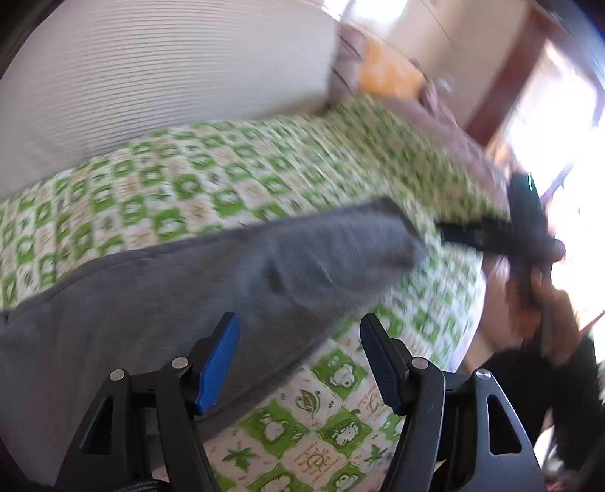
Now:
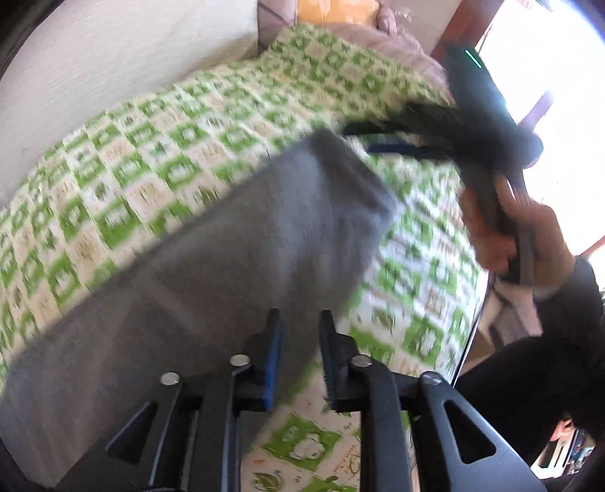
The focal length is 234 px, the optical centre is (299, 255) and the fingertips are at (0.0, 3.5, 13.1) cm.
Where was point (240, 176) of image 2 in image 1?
[317, 200]
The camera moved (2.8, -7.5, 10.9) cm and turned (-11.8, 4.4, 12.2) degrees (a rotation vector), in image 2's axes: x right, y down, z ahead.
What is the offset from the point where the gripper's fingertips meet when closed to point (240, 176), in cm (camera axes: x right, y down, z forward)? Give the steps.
Same point in image 1: (317, 200)
Lens distortion: too large to triangulate
Depth by eye ≈ 21.2 cm
Right of the camera ≈ -5.7 cm
Down from the camera ≈ -7.7 cm
Offset = (right, down, depth) − fingertips = (-5.7, -7.7, 21.2) − (0.0, 3.5, 13.1) = (-5.7, -11.2, 8.1) cm
Between the fingers? no
